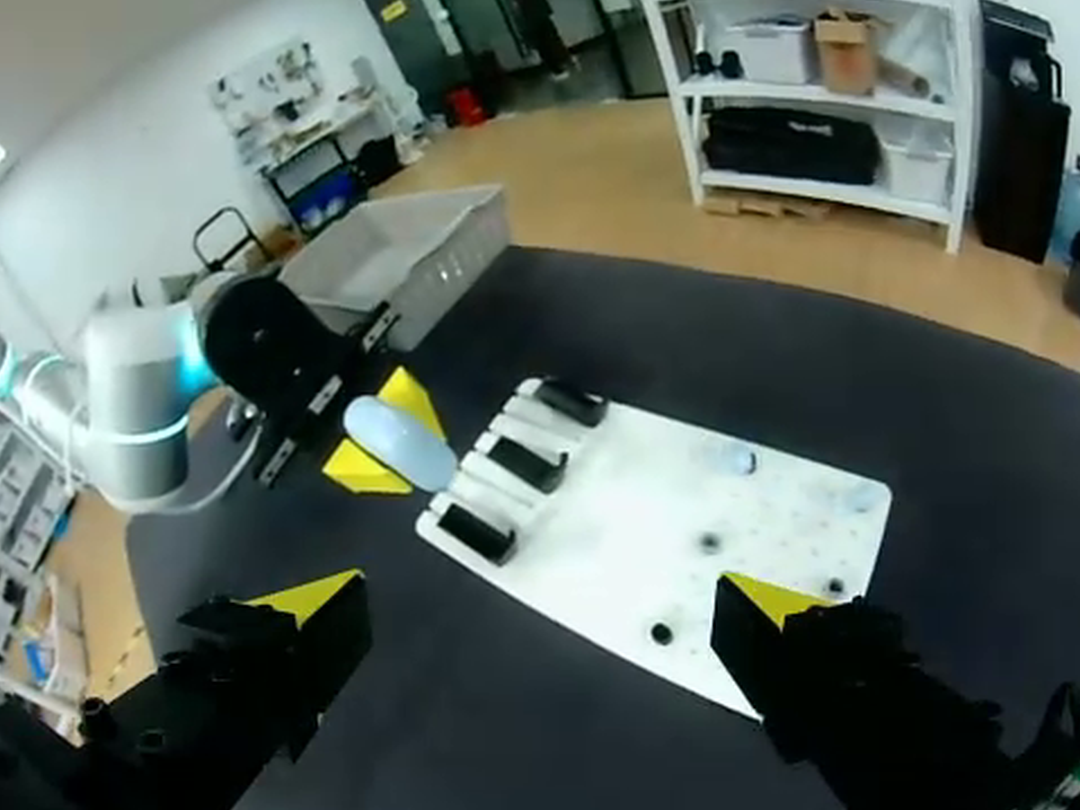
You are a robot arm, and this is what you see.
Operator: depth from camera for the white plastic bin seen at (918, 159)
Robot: 117.3 cm
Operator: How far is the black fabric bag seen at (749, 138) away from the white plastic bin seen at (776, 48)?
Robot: 46.8 cm
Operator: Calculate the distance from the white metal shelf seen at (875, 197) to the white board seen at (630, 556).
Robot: 183.0 cm
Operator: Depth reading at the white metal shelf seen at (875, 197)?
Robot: 137.7 cm
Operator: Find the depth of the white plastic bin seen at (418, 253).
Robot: 67.3 cm
